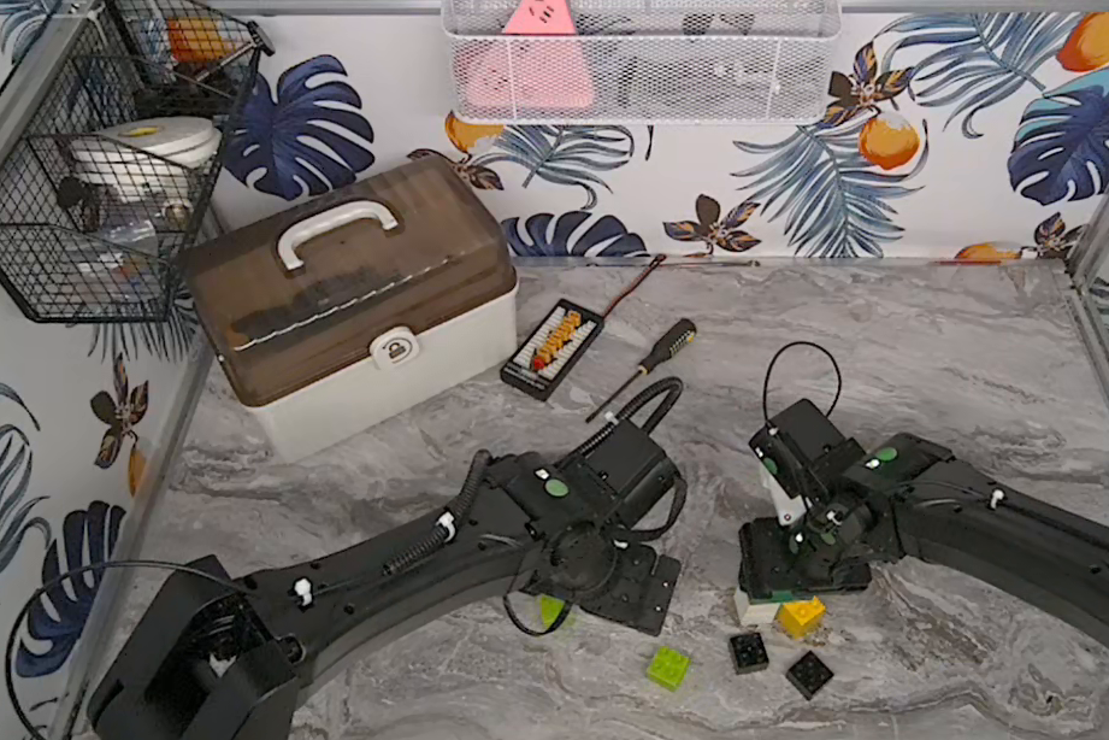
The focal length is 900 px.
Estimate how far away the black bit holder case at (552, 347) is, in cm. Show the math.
Edge pixels: (522, 388), (583, 306)
Real span ≈ 13.4 cm
Span in pixels = √((583 - 522)² + (388 - 306)²) = 102 px
Distance from the camera = focal length × real span / span in pixels = 900 × 13.4 / 102 = 118.2 cm
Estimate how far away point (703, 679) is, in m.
0.881
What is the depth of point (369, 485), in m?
1.018
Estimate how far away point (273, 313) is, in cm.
89.6
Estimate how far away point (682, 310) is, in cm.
118.6
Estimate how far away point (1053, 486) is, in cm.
101.8
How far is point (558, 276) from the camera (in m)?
1.220
